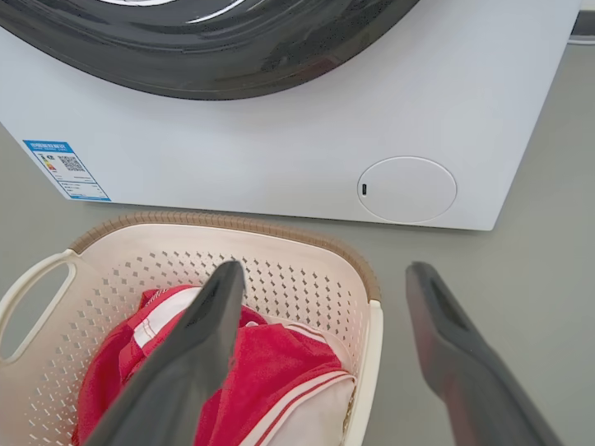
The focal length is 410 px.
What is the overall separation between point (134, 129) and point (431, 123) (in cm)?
34.4

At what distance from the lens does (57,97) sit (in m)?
0.486

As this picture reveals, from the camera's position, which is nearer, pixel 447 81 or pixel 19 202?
pixel 447 81

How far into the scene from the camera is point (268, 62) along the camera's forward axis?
36.4 centimetres

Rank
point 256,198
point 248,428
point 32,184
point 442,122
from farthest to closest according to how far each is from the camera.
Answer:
point 32,184
point 256,198
point 442,122
point 248,428

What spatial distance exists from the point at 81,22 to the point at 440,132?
35.2cm

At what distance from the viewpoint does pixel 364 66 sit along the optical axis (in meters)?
0.387

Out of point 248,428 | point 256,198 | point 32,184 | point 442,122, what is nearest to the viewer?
point 248,428

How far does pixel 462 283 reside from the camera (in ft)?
1.533

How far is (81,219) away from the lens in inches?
25.04

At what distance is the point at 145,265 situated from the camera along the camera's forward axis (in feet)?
1.424

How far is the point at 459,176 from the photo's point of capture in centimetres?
46.5

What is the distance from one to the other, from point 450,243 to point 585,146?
0.936 ft

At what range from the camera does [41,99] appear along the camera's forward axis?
0.493m

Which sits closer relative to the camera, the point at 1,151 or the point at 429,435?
the point at 429,435

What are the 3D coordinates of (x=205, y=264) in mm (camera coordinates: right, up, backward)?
(-97, -44, -431)

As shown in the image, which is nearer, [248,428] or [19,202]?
[248,428]

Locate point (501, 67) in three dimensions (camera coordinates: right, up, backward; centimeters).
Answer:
(18.4, 14.1, -36.3)

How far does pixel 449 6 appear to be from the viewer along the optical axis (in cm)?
33.3

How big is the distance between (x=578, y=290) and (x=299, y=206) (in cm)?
34.9

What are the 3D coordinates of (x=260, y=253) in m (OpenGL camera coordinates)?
(-0.036, -0.029, -0.398)

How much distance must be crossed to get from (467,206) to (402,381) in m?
0.226

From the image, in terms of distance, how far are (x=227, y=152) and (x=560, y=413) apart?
0.449 meters
